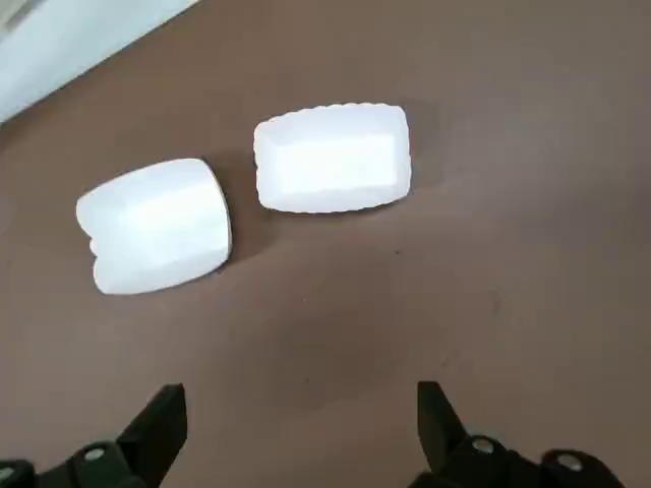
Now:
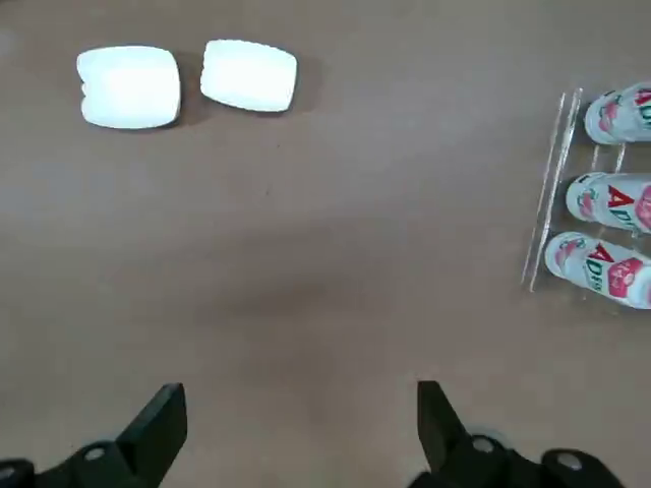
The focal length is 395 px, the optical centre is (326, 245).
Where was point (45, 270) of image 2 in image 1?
out of view
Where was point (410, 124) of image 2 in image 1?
[620, 160]
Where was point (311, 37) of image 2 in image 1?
[410, 73]
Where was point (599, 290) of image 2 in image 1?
out of view
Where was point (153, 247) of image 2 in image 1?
[234, 451]
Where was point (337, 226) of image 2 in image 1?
[530, 360]
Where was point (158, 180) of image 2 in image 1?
[222, 348]
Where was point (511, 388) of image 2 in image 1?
out of view
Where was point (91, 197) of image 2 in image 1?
[133, 393]
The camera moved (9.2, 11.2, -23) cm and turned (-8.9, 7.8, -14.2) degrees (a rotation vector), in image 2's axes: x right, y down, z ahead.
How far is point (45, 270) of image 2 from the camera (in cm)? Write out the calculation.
In image 1: out of view, so can't triangulate
Estimated depth ≈ 67.3 cm
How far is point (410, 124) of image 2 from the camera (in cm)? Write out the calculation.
In image 1: (620, 160)
Lens distortion: small
Without the rotation = (620, 160) rotated by (8.9, -7.8, 14.2) degrees = (569, 170)
Disparity in x = 569 − 410 = 159 px
Pixels from centre = 569 − 326 = 243 px
Depth = (focal length × move right − pixels from centre × move ahead) ÷ disparity = (395 × 9.2 − 243 × (-23)) ÷ 159 = (3634 − (-5589)) ÷ 159 = 9223 ÷ 159 = 58.0 cm
